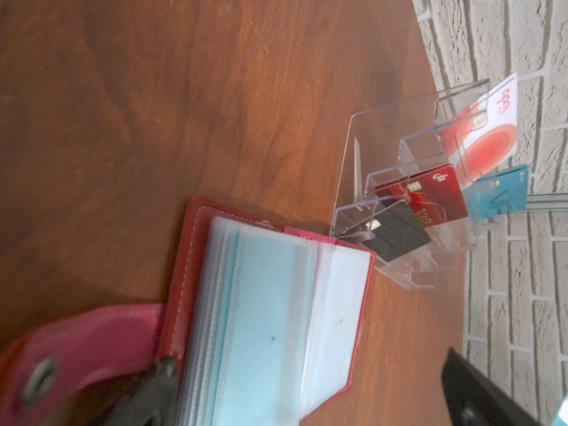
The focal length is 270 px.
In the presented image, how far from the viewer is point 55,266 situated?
8.6 centimetres

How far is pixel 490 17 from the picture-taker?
0.365 m

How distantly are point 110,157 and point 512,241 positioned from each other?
3.045ft

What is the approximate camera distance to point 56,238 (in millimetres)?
86

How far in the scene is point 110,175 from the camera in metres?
0.097

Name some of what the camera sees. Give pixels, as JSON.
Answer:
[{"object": "clear acrylic tiered stand", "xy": [353, 158]}]

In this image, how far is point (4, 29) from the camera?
80mm

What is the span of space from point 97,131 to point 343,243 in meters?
0.148

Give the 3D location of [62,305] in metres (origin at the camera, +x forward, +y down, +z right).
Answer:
(0.087, 0.026, -0.065)

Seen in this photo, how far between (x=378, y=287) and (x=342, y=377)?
0.100m

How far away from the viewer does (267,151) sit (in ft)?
0.492

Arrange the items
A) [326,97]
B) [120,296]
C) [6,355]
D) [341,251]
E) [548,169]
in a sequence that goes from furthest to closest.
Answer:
1. [548,169]
2. [326,97]
3. [341,251]
4. [120,296]
5. [6,355]

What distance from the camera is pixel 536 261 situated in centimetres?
64.3

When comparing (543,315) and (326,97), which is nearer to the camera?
(326,97)

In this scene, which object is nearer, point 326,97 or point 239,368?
point 239,368

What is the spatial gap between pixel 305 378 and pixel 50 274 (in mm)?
122

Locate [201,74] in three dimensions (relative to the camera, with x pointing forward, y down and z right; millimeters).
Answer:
(122, -57, -35)

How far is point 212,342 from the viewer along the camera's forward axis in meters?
0.106
